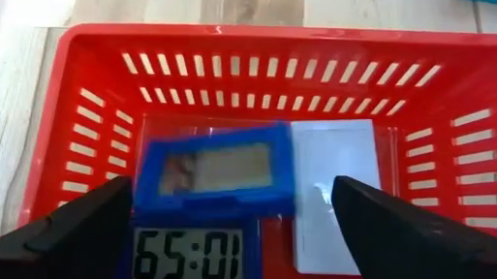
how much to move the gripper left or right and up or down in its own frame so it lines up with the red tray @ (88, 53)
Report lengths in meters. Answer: To line the gripper up with the red tray @ (88, 53) in its own frame, it should move 0.054 meters to the left and 0.044 meters up.
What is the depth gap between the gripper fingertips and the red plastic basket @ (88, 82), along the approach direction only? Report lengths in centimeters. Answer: Approx. 2.1 centimeters.
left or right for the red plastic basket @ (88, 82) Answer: That's left.
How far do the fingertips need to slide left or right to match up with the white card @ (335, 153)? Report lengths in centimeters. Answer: About 4.3 centimeters to the right.
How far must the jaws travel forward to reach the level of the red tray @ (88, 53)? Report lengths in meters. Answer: 0.021 meters forward.
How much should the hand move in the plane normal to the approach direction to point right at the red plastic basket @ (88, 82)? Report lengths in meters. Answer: You'd move 0.055 meters to the left and 0.033 meters up.
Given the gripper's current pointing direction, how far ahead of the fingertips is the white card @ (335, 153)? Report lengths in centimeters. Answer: Around 2.2 centimeters forward.
